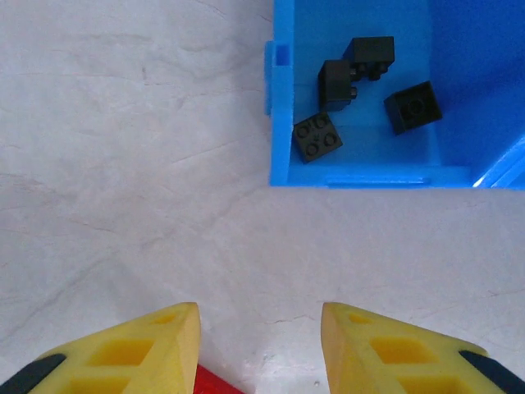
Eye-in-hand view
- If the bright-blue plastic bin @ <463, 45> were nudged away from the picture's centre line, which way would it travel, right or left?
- Right
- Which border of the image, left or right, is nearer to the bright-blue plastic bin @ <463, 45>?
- Right
